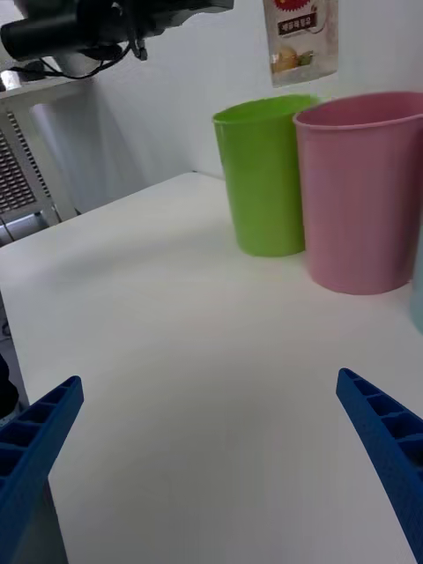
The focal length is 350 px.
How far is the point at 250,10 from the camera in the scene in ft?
2.01

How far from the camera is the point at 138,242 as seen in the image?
712mm

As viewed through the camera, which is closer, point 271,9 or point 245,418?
point 245,418

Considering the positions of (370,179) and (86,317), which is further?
(86,317)

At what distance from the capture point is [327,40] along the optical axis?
46.3cm

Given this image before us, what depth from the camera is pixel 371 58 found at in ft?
1.56

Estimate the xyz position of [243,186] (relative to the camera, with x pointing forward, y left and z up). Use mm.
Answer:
(517, -53, 147)

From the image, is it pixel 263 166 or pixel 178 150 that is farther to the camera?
pixel 178 150

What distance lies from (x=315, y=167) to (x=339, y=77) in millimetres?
246

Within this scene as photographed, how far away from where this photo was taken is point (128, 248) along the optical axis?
69.9cm

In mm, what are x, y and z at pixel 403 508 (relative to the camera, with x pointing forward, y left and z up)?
(98, -56, -64)

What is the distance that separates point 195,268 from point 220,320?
0.487ft

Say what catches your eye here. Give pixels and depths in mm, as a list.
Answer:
- green bin (263, 176): 489 mm
- pink bin (365, 194): 371 mm

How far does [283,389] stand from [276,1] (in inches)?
18.48

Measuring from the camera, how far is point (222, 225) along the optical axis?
2.318 ft

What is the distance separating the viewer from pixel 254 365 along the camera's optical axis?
1.300ft

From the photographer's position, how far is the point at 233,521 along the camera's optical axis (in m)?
0.27

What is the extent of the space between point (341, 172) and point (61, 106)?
6.057 feet
